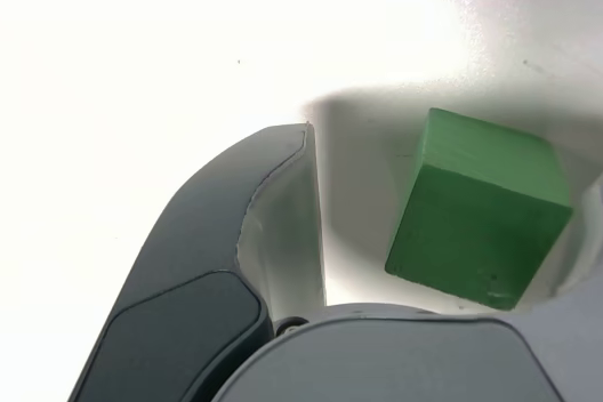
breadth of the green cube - 39 mm.
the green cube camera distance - 117 mm.
